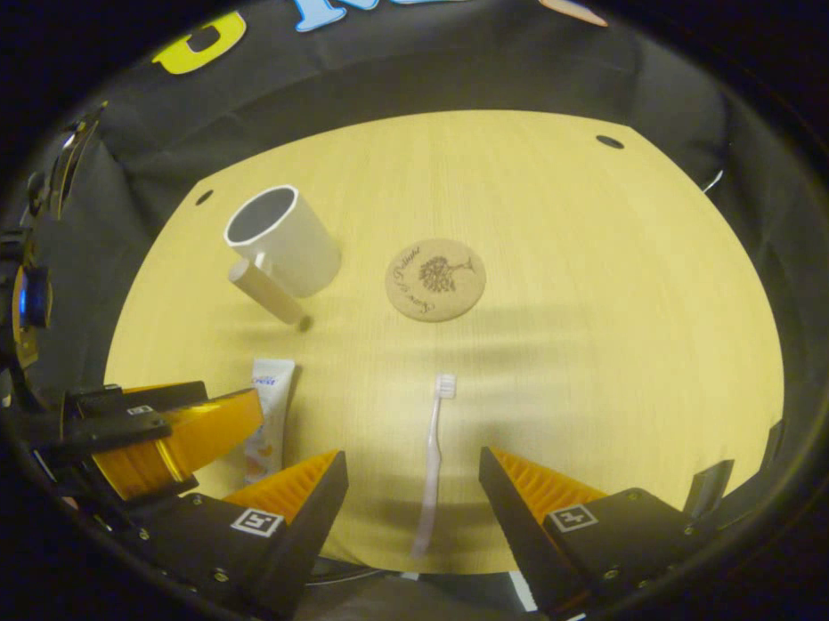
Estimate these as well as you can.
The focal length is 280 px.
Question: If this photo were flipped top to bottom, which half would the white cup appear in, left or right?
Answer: left

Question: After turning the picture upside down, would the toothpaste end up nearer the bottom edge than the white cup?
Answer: no

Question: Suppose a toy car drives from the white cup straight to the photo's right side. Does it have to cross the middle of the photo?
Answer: yes

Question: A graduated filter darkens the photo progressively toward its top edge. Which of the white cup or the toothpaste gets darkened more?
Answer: the white cup

